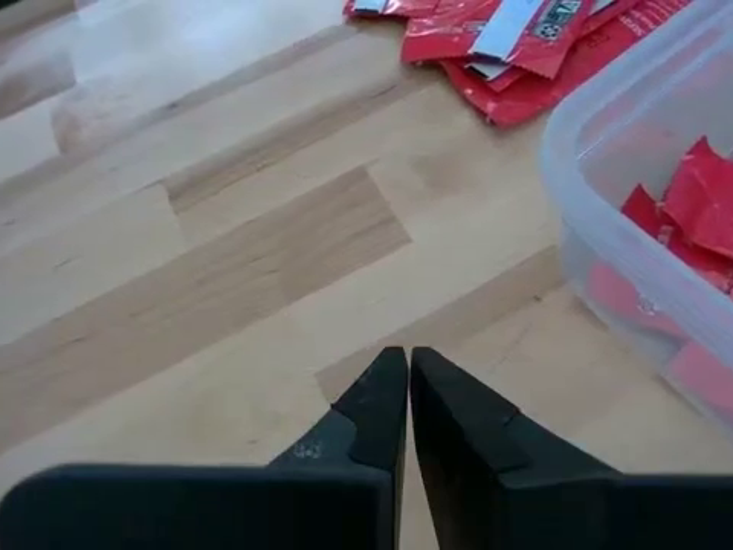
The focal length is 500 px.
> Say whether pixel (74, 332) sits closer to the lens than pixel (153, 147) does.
yes
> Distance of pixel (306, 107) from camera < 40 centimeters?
yes
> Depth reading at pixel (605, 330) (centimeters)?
17.7 centimeters
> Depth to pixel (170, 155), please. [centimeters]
23.4 centimeters
